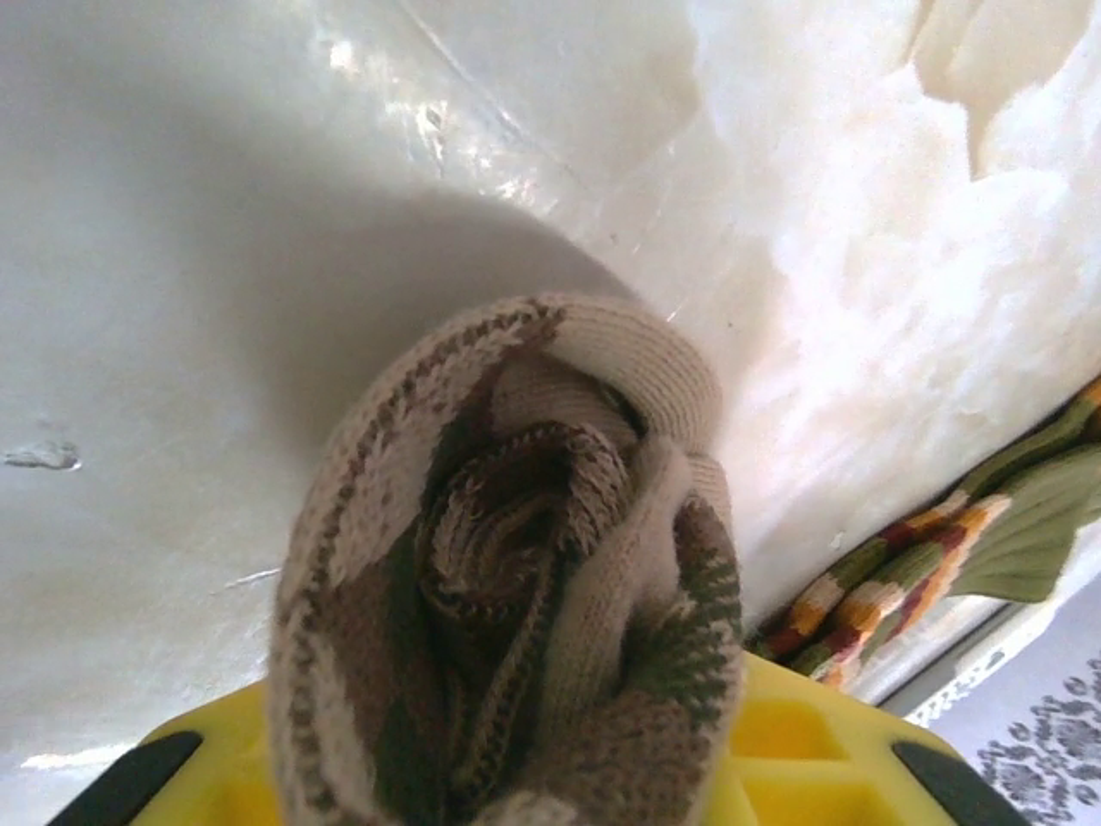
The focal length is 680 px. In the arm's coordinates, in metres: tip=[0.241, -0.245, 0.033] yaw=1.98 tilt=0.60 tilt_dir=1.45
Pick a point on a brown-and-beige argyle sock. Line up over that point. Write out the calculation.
Brown-and-beige argyle sock: at (516, 585)
Spot straight below the gripper: (476, 556)
Gap right in the image ≈ -0.004 m
Gap up in the image ≈ 0.023 m, after correcting for the viewing angle (in raw pixels, the point is below the landing spot)
Image right, in the arm's axes = (cos(yaw), sin(yaw)) = (cos(1.98), sin(1.98)) = (-0.398, 0.917)
Image up, in the arm's axes = (-sin(yaw), cos(yaw)) = (-0.917, -0.398)
Move = gap right × image right + gap up × image up = -0.004 × (-0.398, 0.917) + 0.023 × (-0.917, -0.398) = (-0.019, -0.013) m
Goal = tip + move = (0.241, -0.245) + (-0.019, -0.013) = (0.222, -0.258) m
Length of the move = √((-0.019)² + (-0.013)²) = 0.023 m
Already lined up (within 0.02 m)? 0.023 ≥ 0.02, so no
